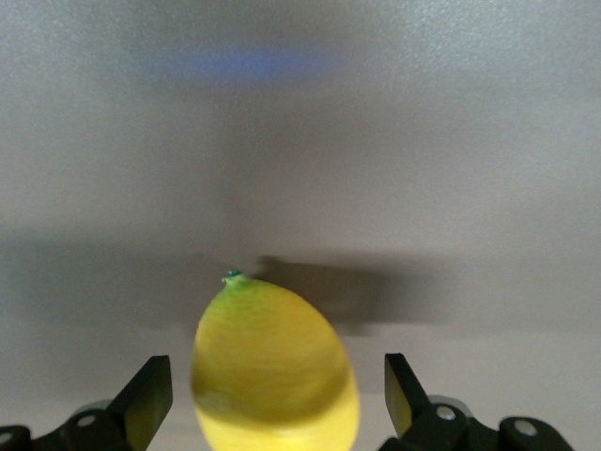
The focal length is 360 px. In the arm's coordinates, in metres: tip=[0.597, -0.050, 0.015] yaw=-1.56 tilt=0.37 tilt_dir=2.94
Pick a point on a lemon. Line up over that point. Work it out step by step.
Lemon: pixel (274, 384)
Going straight down, the gripper lands at: (282, 334)
Offset right in the image ≈ 0.003 m
Offset up in the image ≈ 0.020 m (measured in the arm's xy plane; from this camera angle, the point appears below the landing spot)
Image right, in the arm's axes = (cos(yaw), sin(yaw)) = (cos(-1.56), sin(-1.56)) = (0.011, -1.000)
Image up, in the arm's axes = (-sin(yaw), cos(yaw)) = (1.000, 0.011)
Move = offset right · image right + offset up · image up = 0.003 · (0.011, -1.000) + 0.020 · (1.000, 0.011) = (0.020, -0.003) m
Target = tip + move = (0.597, -0.050) + (0.020, -0.003) = (0.617, -0.053) m
Length of the move = √(0.020² + (-0.003)²) = 0.02022 m
Lined up before moving (within 0.02 m)? 0.02022 ≥ 0.02, so no
